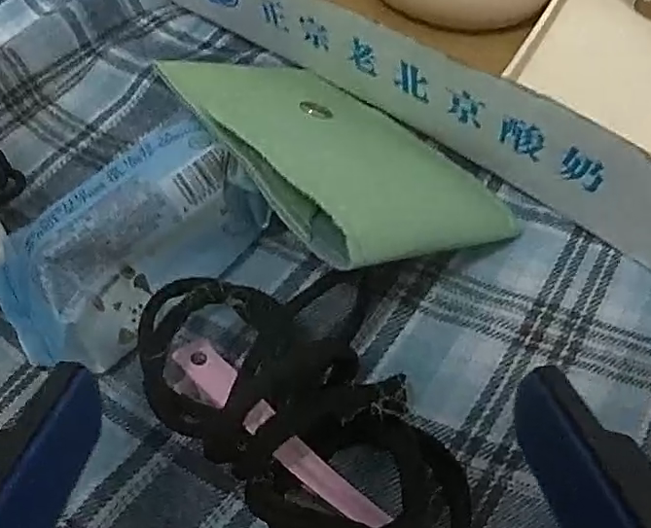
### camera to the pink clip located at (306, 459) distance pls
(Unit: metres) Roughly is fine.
0.13 metres

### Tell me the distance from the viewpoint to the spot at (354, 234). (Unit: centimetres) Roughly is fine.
12 centimetres

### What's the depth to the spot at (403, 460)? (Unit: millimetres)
118 millimetres

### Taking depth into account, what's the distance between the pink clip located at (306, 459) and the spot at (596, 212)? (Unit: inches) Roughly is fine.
4 inches

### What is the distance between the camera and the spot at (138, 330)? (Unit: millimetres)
132 millimetres

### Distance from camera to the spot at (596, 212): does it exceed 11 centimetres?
yes

